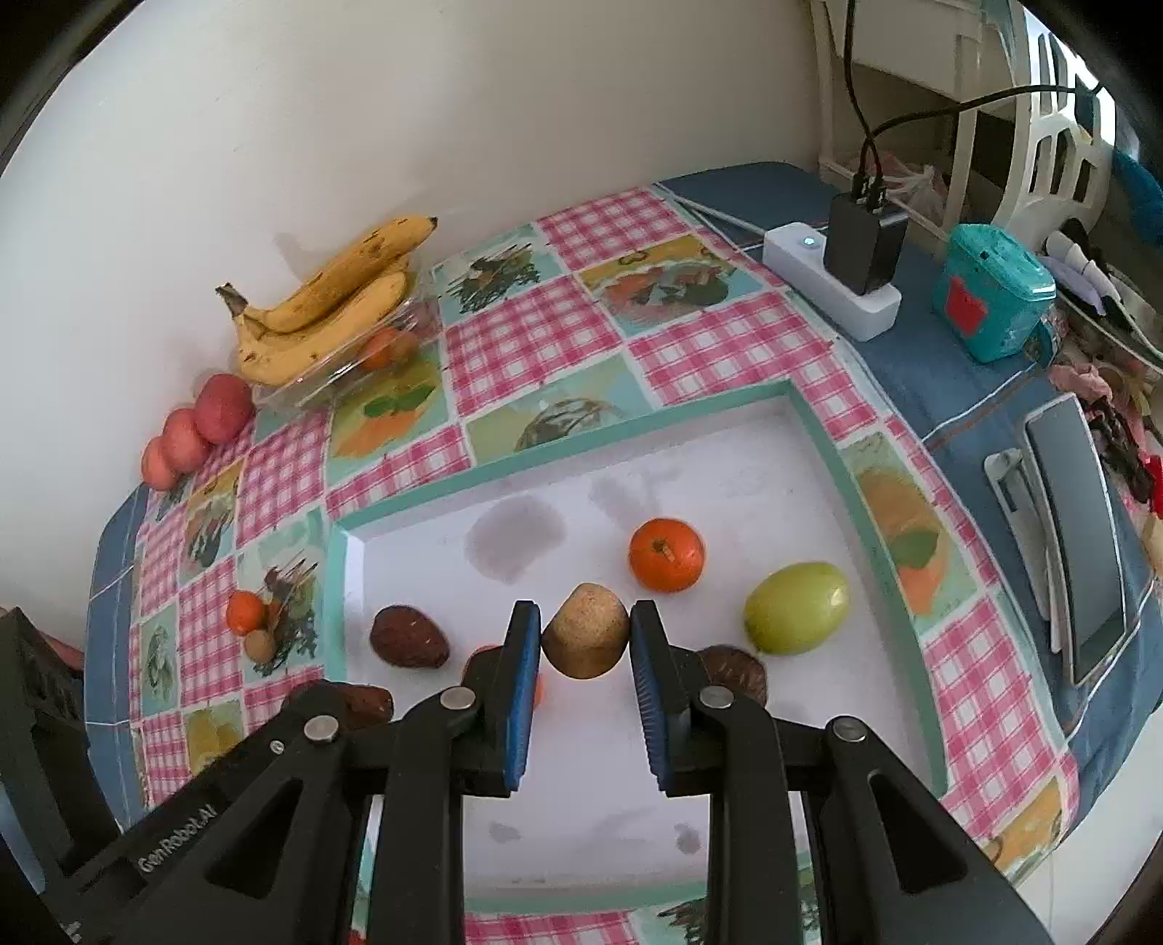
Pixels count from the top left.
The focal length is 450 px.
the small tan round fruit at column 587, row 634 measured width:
21 mm
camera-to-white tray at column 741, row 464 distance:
239 mm
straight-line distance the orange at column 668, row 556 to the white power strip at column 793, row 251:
260 mm
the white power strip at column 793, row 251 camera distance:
275 mm
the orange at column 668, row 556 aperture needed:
36 mm
